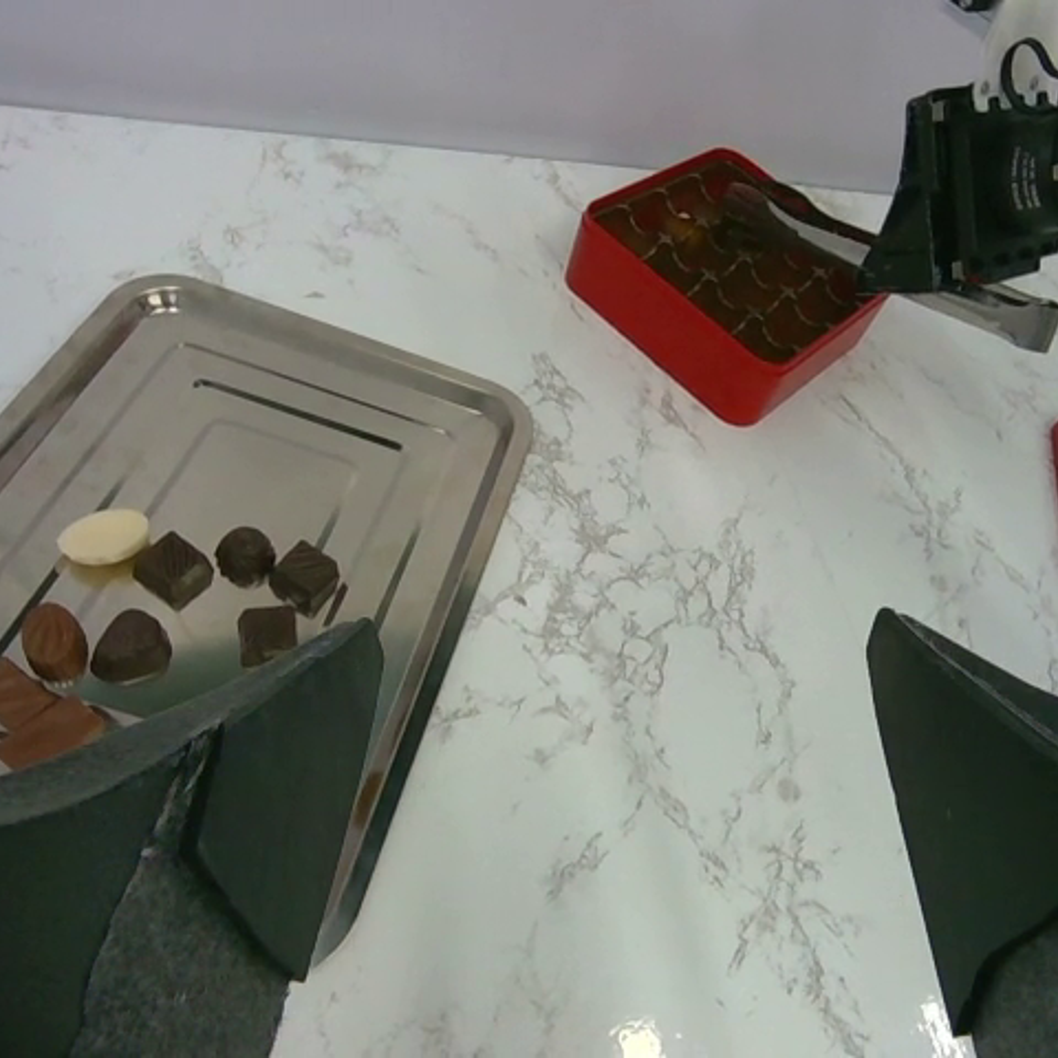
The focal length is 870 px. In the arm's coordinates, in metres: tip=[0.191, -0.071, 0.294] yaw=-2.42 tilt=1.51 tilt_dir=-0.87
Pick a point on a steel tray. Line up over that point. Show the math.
Steel tray: pixel (311, 422)
Where the gripper would land: (448, 950)
Offset right in the image ≈ -0.112 m
Offset up in the image ≈ 0.276 m
Image right, in the arm's axes = (cos(yaw), sin(yaw)) = (cos(-2.42), sin(-2.42)) = (-0.751, -0.661)
Image up, in the arm's axes = (-sin(yaw), cos(yaw)) = (0.661, -0.751)
Move = offset right · image right + offset up · image up = -0.112 · (-0.751, -0.661) + 0.276 · (0.661, -0.751) = (0.267, -0.133) m
Target = tip + move = (0.191, -0.071) + (0.267, -0.133) = (0.458, -0.204) m
Distance to move = √(0.267² + (-0.133)²) = 0.298 m
Lined up before moving (within 0.02 m)? 0.298 ≥ 0.02, so no
